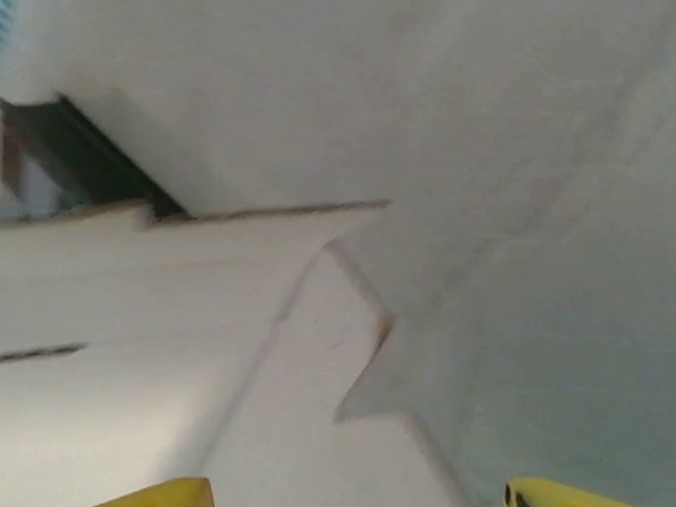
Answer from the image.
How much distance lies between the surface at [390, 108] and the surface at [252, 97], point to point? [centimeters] 8.4 centimeters
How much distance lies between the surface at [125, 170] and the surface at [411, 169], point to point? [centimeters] 20.8 centimeters
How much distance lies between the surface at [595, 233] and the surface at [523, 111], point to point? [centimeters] 4.8 centimeters
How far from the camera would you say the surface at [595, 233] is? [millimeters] 218 millimeters
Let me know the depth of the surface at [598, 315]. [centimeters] 22.4 centimeters
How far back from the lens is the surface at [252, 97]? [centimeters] 32.0 centimeters
